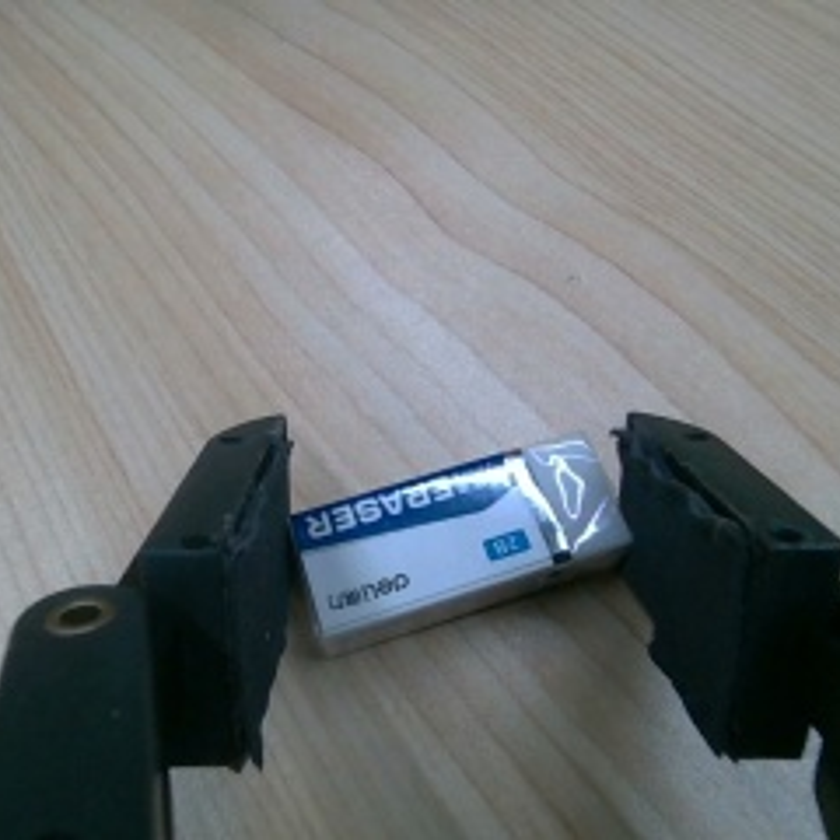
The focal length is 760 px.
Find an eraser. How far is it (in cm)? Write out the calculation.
Location: (435, 547)
Edges: (308, 586), (612, 492)
Size in the image = √((612 − 308)² + (586 − 492)²) = 318 px
Real size ≈ 3.7 cm
Distance from the camera = focal length × real size ÷ size in the image = 760 × 3.7 ÷ 318 = 8.8 cm
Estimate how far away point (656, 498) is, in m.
0.081
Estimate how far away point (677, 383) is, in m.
0.125
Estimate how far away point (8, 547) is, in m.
0.110
